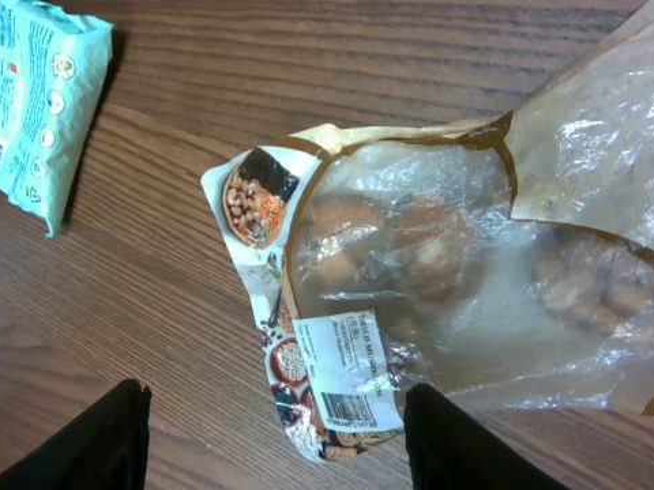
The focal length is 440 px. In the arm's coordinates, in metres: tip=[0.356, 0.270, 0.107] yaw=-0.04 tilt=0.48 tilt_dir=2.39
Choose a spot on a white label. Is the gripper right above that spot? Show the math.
White label: pixel (338, 339)
Where the gripper would land: (364, 312)
Gap right in the image ≈ -0.010 m
Gap up in the image ≈ -0.012 m
Image right, in the arm's axes = (cos(yaw), sin(yaw)) = (cos(-0.04), sin(-0.04)) = (0.999, -0.040)
Image up, in the arm's axes = (-sin(yaw), cos(yaw)) = (0.040, 0.999)
Move = gap right × image right + gap up × image up = -0.010 × (0.999, -0.040) + (-0.012) × (0.040, 0.999) = (-0.010, -0.012) m
Goal = tip + move = (0.356, 0.270) + (-0.010, -0.012) = (0.346, 0.258) m
Length of the move = √((-0.010)² + (-0.012)²) = 0.016 m
Lined up (within 0.02 m)? 0.016 < 0.02, so yes
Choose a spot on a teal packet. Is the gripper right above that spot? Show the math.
Teal packet: pixel (51, 46)
Where the gripper would land: (364, 312)
Gap right in the image ≈ -0.164 m
Gap up in the image ≈ 0.117 m
Image right, in the arm's axes = (cos(yaw), sin(yaw)) = (cos(-0.04), sin(-0.04)) = (0.999, -0.040)
Image up, in the arm's axes = (-sin(yaw), cos(yaw)) = (0.040, 0.999)
Move = gap right × image right + gap up × image up = -0.164 × (0.999, -0.040) + 0.117 × (0.040, 0.999) = (-0.159, 0.123) m
Goal = tip + move = (0.356, 0.270) + (-0.159, 0.123) = (0.197, 0.393) m
Length of the move = √((-0.159)² + 0.123²) = 0.201 m
Lined up (within 0.02 m)? 0.201 ≥ 0.02, so no
